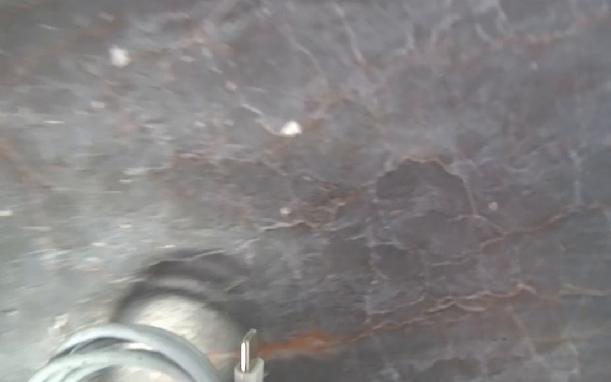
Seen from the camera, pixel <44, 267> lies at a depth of 10.2 cm.
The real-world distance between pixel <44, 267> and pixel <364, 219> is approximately 9.9 cm.
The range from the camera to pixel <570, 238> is 10.8 cm.
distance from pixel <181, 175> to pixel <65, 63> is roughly 4.7 cm
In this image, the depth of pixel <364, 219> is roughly 10.6 cm.
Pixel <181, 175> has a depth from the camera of 10.3 cm.
